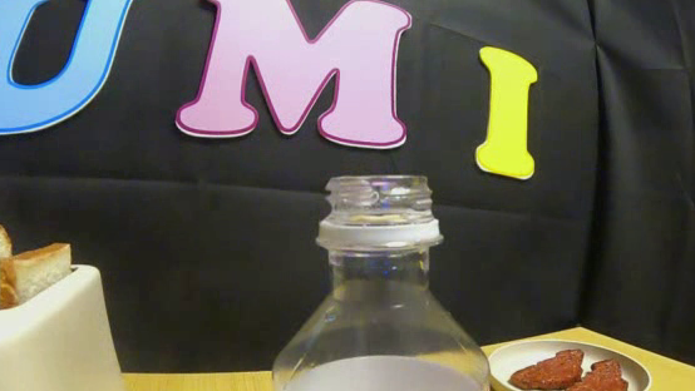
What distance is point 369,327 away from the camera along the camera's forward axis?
0.319 ft

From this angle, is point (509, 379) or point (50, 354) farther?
point (509, 379)

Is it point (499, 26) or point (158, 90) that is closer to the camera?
point (158, 90)

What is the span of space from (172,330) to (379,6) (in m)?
0.67

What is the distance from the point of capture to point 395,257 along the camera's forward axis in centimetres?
10.1

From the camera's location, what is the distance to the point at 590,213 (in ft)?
2.88

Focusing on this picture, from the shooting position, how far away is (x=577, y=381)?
0.36m

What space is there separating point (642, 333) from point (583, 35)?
925 millimetres

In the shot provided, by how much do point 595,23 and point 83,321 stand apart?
4.556ft

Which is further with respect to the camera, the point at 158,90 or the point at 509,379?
the point at 158,90

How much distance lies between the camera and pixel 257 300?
558mm

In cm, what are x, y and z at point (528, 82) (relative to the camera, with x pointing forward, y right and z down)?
(80.0, 37.8, -29.6)

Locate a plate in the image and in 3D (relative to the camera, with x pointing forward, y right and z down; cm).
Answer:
(568, 379), at (35.4, 23.8, 22.2)

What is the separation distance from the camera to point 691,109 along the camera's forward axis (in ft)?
2.44

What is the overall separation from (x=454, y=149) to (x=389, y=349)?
651 mm

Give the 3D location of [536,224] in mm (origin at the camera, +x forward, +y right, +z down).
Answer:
(791, 391, 61)

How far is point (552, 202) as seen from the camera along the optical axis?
2.673 ft

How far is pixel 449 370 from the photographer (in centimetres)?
9.2
